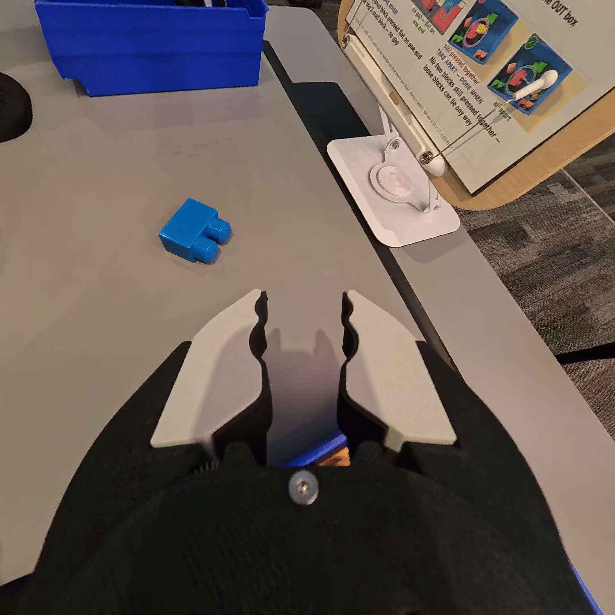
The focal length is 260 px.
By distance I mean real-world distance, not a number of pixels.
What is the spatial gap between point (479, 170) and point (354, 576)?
0.291 metres

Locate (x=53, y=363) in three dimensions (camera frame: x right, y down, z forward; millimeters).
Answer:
(-245, 54, 249)

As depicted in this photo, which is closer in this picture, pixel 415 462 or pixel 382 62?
pixel 415 462

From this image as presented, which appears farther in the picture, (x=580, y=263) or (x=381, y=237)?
(x=580, y=263)

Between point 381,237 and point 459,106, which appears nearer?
point 459,106

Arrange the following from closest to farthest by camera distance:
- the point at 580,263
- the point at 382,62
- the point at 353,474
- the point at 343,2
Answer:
the point at 353,474 → the point at 382,62 → the point at 343,2 → the point at 580,263

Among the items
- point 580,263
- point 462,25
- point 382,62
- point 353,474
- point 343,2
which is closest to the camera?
point 353,474

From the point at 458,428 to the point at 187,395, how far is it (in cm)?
7.2

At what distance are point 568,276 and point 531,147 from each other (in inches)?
73.44

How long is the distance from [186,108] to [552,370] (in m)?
0.669

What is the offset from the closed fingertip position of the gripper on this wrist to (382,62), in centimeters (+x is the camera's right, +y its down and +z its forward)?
(8.5, -26.5, 14.1)

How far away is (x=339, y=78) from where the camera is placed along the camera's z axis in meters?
0.526

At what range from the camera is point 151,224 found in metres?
0.324

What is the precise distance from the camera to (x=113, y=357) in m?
0.261

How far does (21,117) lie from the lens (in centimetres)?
33.1

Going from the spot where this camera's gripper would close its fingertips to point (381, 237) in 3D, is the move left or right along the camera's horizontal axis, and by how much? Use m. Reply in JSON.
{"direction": "right", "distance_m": 0.111}

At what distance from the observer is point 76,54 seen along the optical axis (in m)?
0.333

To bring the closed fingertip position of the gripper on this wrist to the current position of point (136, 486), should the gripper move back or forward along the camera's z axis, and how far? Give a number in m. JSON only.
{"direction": "back", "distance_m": 0.091}

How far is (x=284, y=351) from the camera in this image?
0.296 meters

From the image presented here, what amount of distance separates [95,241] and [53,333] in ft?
0.372

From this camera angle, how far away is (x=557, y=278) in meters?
1.476

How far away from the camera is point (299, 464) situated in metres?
0.197

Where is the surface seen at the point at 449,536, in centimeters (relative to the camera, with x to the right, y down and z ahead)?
(2.4, 3.9, 4.4)

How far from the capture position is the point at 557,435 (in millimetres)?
318

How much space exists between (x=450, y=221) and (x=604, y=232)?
2241mm

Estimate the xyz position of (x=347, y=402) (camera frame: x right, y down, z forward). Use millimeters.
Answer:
(11, 26, 72)

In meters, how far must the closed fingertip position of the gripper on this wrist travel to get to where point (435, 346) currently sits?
0.259
